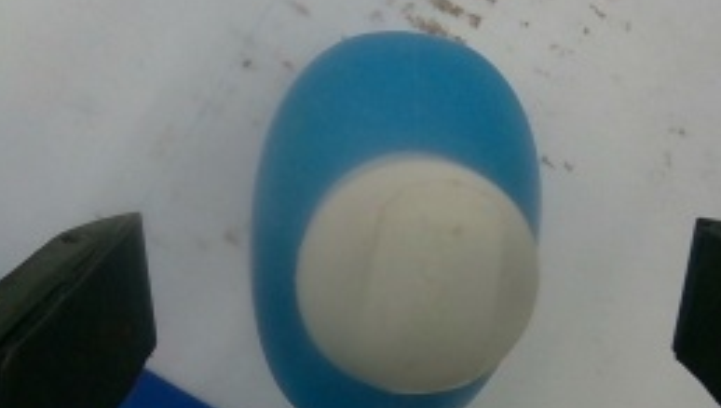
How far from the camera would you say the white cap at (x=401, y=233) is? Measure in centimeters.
~7.3 cm
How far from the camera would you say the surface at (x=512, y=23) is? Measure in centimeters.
~26.6 cm
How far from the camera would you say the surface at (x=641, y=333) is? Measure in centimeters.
~29.7 cm
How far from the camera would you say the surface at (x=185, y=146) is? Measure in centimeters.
~26.5 cm
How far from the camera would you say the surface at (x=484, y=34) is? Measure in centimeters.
~26.5 cm
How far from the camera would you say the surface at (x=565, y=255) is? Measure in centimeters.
~28.7 cm
